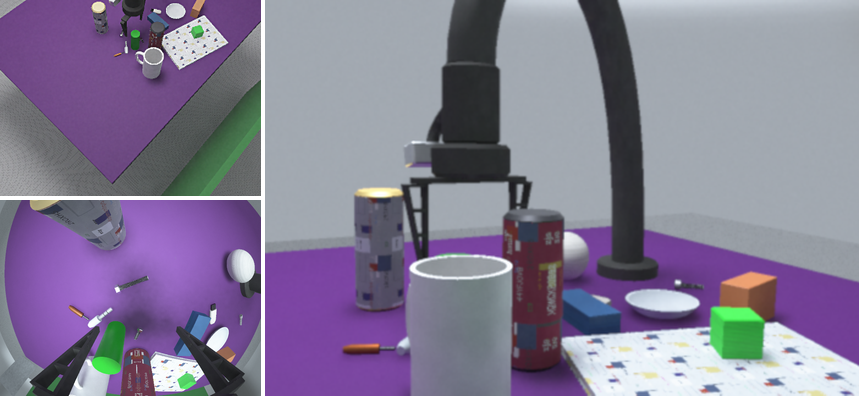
What is the distance between the camera and the block near 195,329?
1. 0.081 meters
2. 0.156 meters
3. 0.042 meters
2.

How far apart are the cylinder near 110,349 and the plug near 98,318 in real space, point to point?
1. 0.072 meters
2. 0.113 meters
3. 0.030 meters
4. 0.046 meters
1.

Give the depth of the bolt near 138,333 relative to the camera.
1. 0.289 meters
2. 0.175 meters
2.

I'd like the distance from the camera to the plug near 98,318.
1. 0.071 meters
2. 0.109 meters
3. 0.168 meters
4. 0.258 meters
3.

So how much further back is the point at 187,256 than the cylinder near 110,349, then?
1. 0.059 meters
2. 0.040 meters
2.

How far is it from the block near 195,329 over to the bolt near 138,333?
1. 0.228 meters
2. 0.106 meters
3. 1.041 meters
4. 0.487 meters
2.

Is the camera closer to the can near 137,374 than to the point at 85,289?
1. Yes
2. No
1.

Which lies at the greater depth: the point at 226,320 or the point at 136,231?
1. the point at 226,320
2. the point at 136,231
1.

